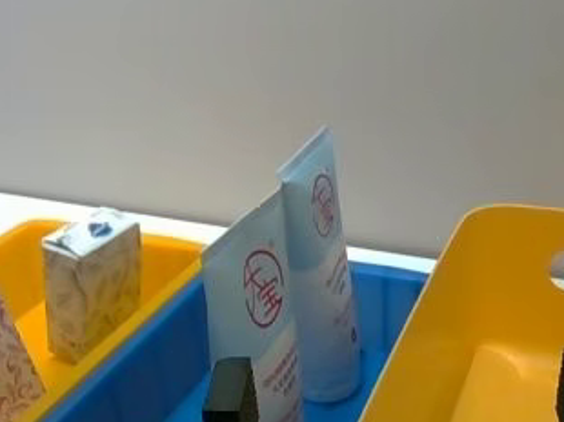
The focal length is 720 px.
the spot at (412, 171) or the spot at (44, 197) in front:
the spot at (412, 171)
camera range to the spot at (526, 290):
45 centimetres
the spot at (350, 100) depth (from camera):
61 centimetres
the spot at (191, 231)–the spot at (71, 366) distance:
24 centimetres
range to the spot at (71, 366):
49 centimetres
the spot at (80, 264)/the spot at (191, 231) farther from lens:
the spot at (191, 231)
